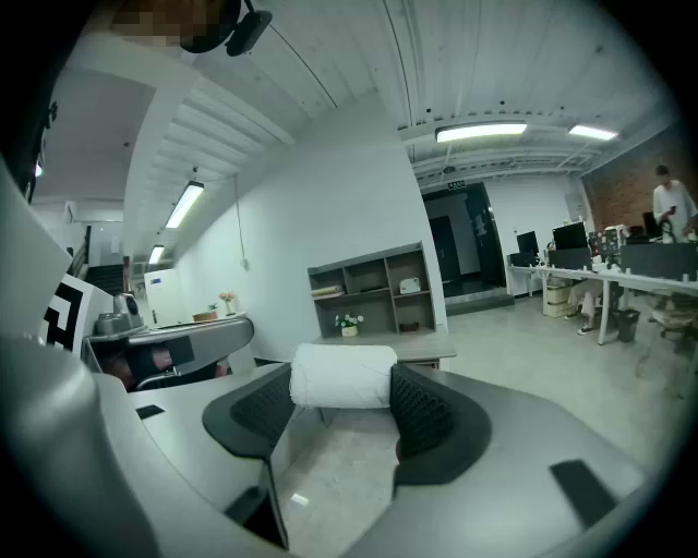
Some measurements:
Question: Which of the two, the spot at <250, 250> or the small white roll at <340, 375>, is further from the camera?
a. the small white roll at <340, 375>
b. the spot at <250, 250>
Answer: b

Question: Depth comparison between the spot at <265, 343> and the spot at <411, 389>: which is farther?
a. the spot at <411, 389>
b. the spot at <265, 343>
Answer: b

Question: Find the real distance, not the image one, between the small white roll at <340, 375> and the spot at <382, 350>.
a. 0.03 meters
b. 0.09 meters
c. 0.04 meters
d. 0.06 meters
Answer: a

